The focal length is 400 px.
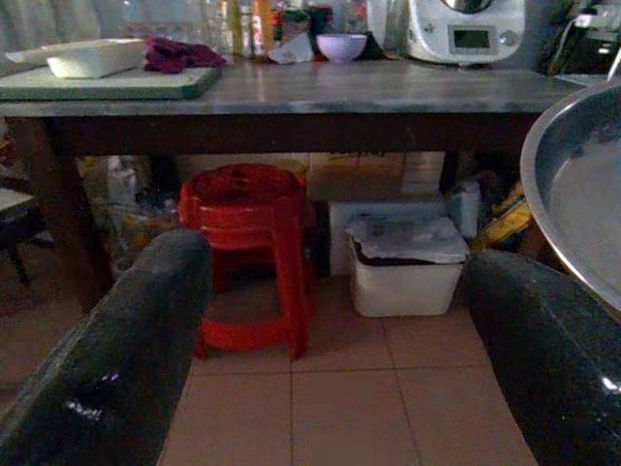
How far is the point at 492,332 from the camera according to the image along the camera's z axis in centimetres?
8.7

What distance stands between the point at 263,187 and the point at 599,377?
0.910 metres

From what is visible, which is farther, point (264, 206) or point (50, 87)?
point (264, 206)

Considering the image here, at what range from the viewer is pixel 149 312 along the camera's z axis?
6.8 centimetres

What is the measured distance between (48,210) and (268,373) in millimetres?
626

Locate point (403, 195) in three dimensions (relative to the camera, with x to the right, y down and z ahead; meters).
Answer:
(0.277, -0.117, 1.212)

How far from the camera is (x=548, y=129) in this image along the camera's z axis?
18.1 centimetres

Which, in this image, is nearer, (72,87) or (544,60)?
(72,87)

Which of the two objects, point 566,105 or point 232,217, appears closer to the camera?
point 566,105

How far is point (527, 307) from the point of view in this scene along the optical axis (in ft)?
0.246

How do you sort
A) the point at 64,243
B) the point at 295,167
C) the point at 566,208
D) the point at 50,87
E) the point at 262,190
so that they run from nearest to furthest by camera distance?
1. the point at 566,208
2. the point at 50,87
3. the point at 64,243
4. the point at 262,190
5. the point at 295,167

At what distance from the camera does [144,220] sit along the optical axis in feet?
3.428

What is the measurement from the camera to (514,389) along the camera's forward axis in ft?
0.255

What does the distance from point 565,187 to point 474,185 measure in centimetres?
99.8

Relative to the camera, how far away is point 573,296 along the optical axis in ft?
0.237

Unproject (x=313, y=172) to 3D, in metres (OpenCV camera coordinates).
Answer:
(0.004, -0.180, 1.159)

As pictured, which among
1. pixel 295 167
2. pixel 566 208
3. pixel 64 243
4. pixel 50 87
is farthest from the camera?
pixel 295 167

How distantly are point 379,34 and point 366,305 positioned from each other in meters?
0.775

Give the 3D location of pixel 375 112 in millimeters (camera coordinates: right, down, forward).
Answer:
(100, -194, 630)

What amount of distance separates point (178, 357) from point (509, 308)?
0.067 meters

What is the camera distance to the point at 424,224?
117.7 cm

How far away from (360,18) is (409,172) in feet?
1.495

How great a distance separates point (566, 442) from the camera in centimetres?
6.4
